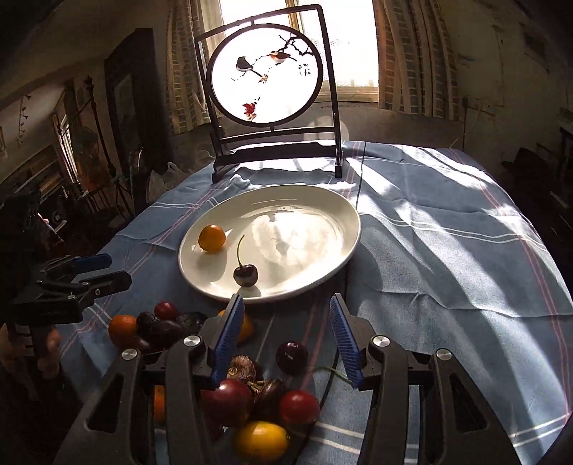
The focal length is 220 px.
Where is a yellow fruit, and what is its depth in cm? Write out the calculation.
Location: (211, 238)
Endpoints: (200, 232), (223, 245)
Size in the image = √((223 − 200)² + (245 − 232)²) = 26 px
Physical size ≈ 3.8 cm
Distance from the camera = focal length × physical size ÷ size in the image = 220 × 3.8 ÷ 26 = 32.2 cm
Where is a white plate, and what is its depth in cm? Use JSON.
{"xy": [301, 233], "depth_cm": 31.9}
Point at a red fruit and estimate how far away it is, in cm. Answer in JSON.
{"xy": [299, 407], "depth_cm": 12.3}
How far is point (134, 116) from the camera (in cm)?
116.1
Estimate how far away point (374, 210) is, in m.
0.338
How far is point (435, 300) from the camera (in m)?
0.192
